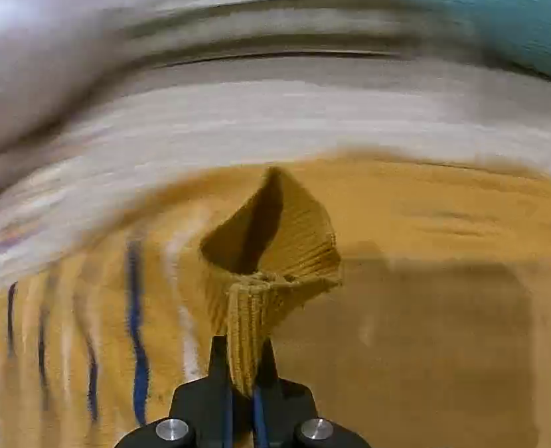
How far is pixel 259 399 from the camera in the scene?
0.091 metres

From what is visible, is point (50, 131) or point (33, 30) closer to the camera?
point (33, 30)

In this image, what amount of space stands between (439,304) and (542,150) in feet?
0.595

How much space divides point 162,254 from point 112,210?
0.094 metres

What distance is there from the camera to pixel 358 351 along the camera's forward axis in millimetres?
196

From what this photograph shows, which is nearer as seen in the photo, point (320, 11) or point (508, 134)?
point (508, 134)

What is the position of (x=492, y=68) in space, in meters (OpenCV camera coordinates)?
(0.235, -0.165, 0.370)

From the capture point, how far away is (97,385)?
0.670ft

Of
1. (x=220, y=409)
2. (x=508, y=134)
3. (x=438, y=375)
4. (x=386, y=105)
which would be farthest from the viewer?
(x=386, y=105)

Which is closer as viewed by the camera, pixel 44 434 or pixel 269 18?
pixel 44 434

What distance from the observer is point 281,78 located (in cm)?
42.2

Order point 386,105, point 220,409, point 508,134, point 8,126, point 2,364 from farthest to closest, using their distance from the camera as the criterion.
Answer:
1. point 8,126
2. point 386,105
3. point 508,134
4. point 2,364
5. point 220,409

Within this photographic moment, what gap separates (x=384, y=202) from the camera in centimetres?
25.8

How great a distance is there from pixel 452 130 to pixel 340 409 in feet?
0.804

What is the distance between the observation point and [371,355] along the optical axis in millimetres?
194

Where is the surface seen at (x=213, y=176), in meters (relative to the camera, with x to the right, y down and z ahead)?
(-0.047, -0.036, 0.307)

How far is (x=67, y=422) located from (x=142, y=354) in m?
0.063

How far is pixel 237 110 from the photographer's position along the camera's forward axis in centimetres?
39.5

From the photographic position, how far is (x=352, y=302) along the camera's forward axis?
0.215m

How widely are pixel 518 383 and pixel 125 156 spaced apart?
1.220 feet

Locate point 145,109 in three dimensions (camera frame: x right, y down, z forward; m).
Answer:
(-0.147, -0.133, 0.441)

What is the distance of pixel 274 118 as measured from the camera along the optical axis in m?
0.372

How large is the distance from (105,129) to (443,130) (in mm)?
353
